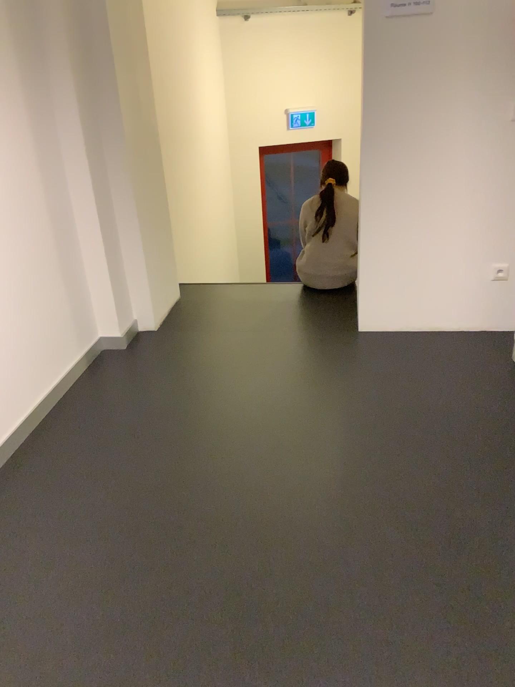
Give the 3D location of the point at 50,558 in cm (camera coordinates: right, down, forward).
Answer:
(-66, 72, 184)

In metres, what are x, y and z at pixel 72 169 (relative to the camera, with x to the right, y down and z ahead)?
(-0.92, -0.84, 2.86)

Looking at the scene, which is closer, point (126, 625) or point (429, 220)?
point (126, 625)

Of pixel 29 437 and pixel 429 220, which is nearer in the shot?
pixel 29 437

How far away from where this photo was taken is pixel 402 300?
126 inches

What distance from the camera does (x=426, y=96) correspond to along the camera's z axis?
2.74 m

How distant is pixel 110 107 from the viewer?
9.90 ft

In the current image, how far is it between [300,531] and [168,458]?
660mm

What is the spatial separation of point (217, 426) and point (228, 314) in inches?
50.8

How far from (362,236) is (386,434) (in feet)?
3.87

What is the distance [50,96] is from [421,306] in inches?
85.8

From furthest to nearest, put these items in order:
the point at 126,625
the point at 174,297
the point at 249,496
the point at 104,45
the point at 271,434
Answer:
the point at 174,297, the point at 104,45, the point at 271,434, the point at 249,496, the point at 126,625

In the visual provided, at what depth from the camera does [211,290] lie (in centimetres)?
412

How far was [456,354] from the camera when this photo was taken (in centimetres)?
297

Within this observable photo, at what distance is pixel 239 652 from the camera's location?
1506mm

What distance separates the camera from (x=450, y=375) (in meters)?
2.77

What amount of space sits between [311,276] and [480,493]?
7.15ft

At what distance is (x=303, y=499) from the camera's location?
6.66ft

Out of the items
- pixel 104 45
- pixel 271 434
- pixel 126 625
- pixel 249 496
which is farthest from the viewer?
pixel 104 45

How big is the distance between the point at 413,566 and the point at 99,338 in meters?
2.14

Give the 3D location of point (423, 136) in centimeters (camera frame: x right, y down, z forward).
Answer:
(83, -98, 282)

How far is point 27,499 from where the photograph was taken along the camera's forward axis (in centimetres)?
212

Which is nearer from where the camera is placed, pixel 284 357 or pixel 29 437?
pixel 29 437
